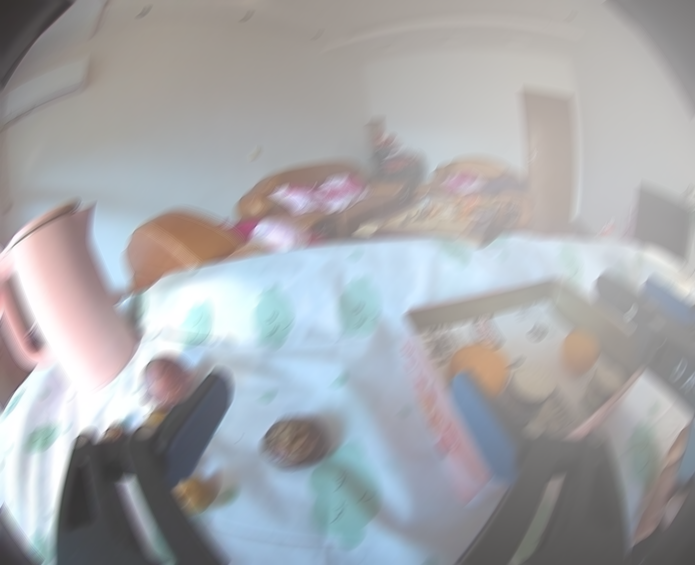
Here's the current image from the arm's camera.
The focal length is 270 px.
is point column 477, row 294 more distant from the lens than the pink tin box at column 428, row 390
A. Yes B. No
A
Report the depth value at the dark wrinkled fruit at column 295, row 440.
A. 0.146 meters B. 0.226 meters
A
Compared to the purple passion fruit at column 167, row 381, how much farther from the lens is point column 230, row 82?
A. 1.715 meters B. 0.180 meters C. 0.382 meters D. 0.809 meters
A
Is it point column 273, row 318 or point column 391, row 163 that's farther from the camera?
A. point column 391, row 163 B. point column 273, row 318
A
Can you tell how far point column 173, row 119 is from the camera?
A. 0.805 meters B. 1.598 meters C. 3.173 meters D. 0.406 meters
B
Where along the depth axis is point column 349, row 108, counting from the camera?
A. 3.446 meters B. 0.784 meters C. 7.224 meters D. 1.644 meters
A
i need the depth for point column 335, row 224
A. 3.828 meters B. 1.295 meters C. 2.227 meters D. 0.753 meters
C
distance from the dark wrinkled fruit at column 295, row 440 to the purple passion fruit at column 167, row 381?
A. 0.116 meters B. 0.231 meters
A
